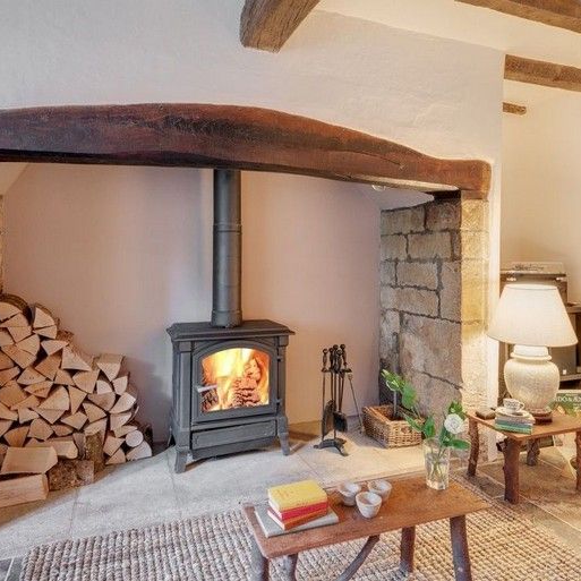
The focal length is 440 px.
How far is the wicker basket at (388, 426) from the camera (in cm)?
289.5
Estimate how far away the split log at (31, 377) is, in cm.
239.8
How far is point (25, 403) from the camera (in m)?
2.396
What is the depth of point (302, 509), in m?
1.390
